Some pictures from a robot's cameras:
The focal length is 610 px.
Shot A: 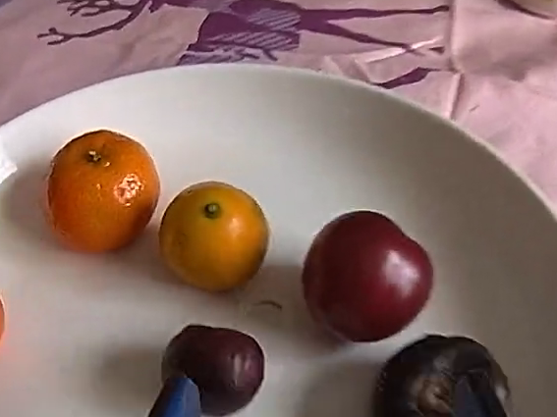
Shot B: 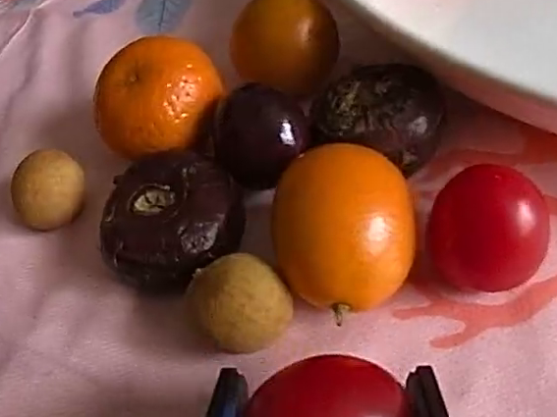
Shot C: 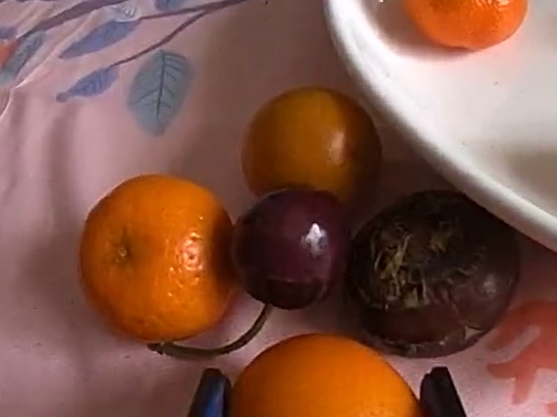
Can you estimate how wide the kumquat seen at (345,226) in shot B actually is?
34 mm
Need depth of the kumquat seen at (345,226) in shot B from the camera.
133 mm
